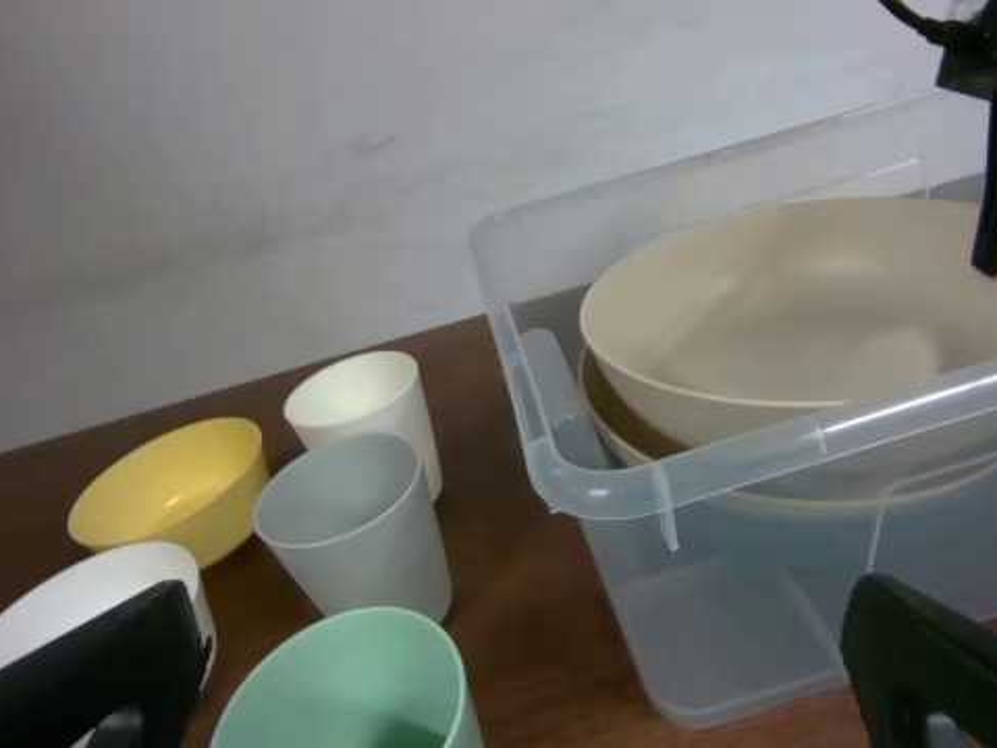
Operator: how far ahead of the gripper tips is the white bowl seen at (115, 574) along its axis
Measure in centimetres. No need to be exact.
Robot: ~20 cm
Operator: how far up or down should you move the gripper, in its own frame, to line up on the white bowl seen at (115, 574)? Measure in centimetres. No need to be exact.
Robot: 18 cm down
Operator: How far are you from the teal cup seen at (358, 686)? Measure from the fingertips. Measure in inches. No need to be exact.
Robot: ~7 in
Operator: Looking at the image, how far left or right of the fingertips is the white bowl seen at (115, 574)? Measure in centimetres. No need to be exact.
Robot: 22 cm to the left
